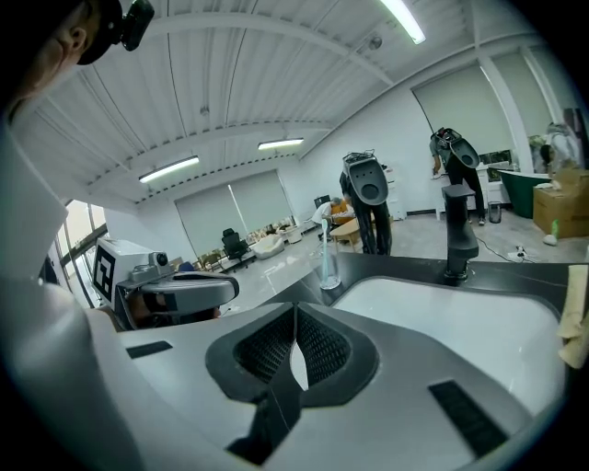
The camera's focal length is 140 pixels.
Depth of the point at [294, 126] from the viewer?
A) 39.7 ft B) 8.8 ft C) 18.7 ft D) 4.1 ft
B
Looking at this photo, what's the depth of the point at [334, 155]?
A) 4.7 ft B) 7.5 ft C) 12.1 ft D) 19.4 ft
C
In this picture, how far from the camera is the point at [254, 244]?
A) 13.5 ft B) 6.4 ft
A
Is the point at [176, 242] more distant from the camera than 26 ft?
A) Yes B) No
B
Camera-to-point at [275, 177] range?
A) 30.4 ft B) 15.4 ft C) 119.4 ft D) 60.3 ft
B
